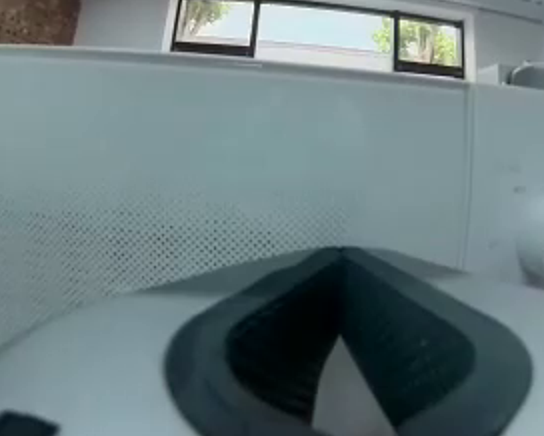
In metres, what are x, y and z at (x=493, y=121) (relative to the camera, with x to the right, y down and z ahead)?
(0.098, -0.037, 0.107)

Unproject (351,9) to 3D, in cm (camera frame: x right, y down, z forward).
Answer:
(81.1, -224.1, 265.2)

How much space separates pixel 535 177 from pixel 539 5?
453.5 cm

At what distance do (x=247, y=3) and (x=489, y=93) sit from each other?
135.48 inches

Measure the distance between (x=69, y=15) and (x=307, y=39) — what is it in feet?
8.351

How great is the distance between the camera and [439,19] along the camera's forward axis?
2604mm

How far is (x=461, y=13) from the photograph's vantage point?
2.418m

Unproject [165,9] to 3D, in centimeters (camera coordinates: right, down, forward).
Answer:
(-118.9, -198.3, 253.3)

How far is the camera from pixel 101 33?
2597mm

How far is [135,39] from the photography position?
103.07 inches

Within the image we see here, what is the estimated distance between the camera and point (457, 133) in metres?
0.113

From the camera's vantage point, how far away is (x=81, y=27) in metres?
2.576

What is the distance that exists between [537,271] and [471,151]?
63mm

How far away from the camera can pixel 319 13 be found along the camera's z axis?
2.692m

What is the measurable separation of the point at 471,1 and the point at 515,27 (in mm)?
786

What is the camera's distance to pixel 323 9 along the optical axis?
2677 mm

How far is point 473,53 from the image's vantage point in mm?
2537

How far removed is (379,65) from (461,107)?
3310 mm
